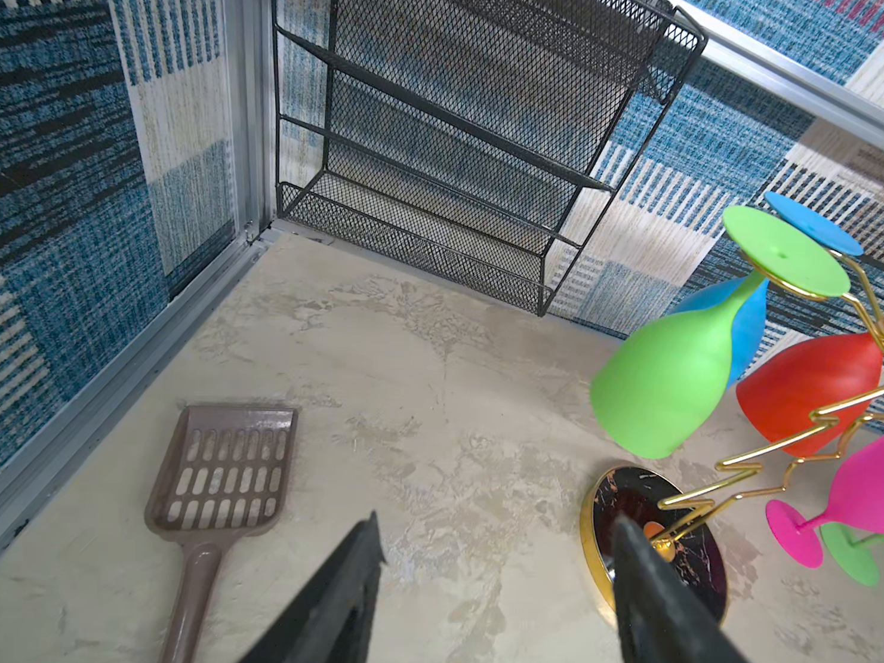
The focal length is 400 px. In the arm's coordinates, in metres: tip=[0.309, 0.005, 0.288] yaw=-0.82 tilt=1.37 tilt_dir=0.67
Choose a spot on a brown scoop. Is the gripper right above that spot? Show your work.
Brown scoop: at (222, 480)
Going straight down, the gripper lands: below the image
Offset right in the image: about -0.135 m
Offset up in the image: about 0.133 m
Image right, in the arm's axes = (cos(yaw), sin(yaw)) = (cos(-0.82), sin(-0.82)) = (0.682, -0.731)
Image up, in the arm's axes = (-sin(yaw), cos(yaw)) = (0.731, 0.682)
Move = offset right * image right + offset up * image up = -0.135 * (0.682, -0.731) + 0.133 * (0.731, 0.682) = (0.005, 0.189) m
Goal = tip + move = (0.309, 0.005) + (0.005, 0.189) = (0.314, 0.194) m
Length of the move = sqrt(0.005^2 + 0.189^2) = 0.189 m
Lined up (within 0.02 m)? 0.189 >= 0.02, so no
